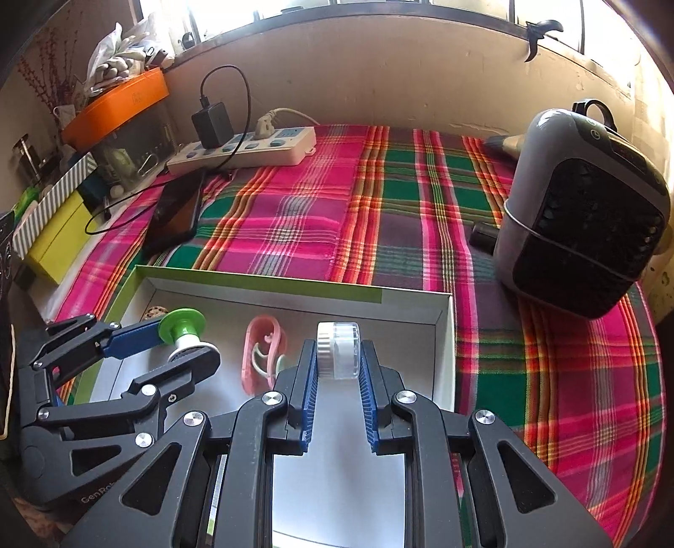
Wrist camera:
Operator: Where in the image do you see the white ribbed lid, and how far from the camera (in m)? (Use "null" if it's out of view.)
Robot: 339,350, 0.11 metres
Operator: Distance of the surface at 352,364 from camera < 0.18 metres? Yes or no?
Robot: Yes
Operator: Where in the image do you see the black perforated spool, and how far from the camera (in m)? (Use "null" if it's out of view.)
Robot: null
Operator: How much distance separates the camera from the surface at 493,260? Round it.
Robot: 0.16 metres
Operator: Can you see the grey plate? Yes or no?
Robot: No
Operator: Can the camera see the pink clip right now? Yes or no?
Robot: Yes
